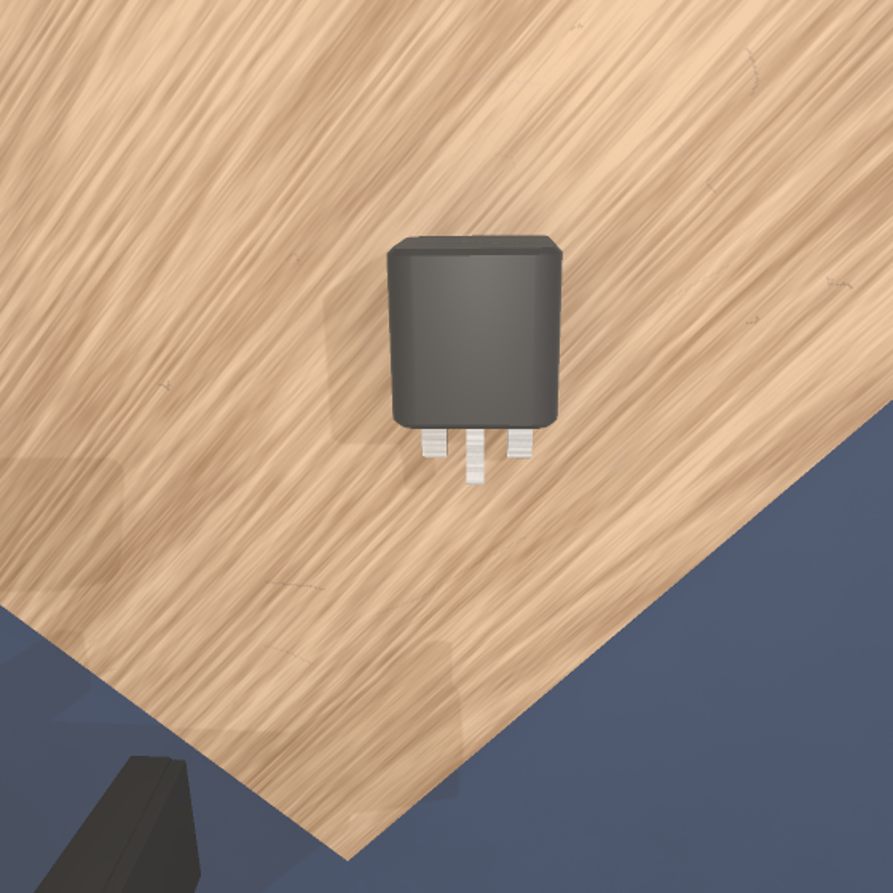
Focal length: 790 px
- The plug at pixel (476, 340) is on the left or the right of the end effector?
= left
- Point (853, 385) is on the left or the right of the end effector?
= right
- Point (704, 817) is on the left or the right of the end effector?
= right
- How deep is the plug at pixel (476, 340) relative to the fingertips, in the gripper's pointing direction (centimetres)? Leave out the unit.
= 8.6
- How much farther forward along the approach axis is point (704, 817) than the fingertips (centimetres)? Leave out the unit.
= 12.4
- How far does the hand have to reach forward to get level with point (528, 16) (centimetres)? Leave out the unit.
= 12.8
